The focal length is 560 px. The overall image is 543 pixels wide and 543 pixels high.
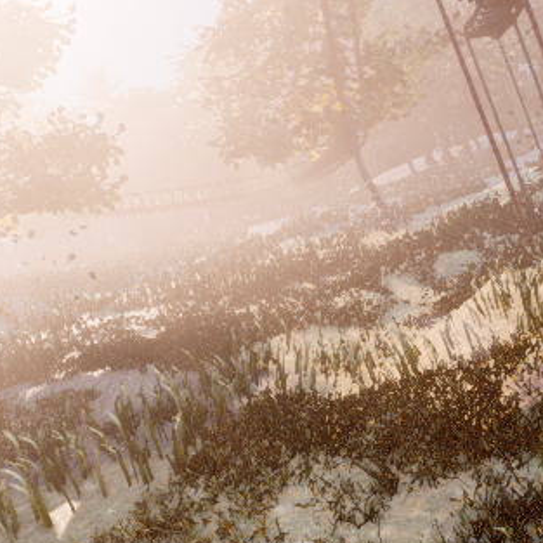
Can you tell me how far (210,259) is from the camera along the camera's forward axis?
3996 centimetres

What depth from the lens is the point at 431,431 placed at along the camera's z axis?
959 cm

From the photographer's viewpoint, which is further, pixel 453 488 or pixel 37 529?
pixel 37 529

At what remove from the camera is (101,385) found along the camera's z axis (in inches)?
733

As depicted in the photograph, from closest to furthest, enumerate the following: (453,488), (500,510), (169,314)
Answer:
1. (500,510)
2. (453,488)
3. (169,314)

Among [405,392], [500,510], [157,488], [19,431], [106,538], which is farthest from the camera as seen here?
[19,431]

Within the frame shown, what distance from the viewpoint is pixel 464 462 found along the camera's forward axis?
26.5 feet

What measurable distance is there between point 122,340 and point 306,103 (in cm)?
1681

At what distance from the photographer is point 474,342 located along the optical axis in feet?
40.5

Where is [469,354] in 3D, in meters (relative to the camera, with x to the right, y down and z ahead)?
(4.32, 1.79, 11.59)

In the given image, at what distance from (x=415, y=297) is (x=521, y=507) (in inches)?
572

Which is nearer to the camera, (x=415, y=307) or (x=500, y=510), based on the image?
(x=500, y=510)

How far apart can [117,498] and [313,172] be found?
39.4 meters

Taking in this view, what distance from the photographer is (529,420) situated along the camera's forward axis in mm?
7744

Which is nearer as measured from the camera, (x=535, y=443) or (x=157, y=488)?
(x=535, y=443)

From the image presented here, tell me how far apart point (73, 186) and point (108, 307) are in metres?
10.4

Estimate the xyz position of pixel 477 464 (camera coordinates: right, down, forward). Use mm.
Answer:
(2805, 2585, 7258)

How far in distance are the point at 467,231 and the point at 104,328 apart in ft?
58.7

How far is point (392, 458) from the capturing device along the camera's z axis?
30.0ft

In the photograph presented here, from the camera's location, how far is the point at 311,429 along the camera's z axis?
1067 centimetres

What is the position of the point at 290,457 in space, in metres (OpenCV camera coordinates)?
(0.39, 3.07, 9.42)

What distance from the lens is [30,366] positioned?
23538mm

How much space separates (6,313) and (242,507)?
31.2 meters
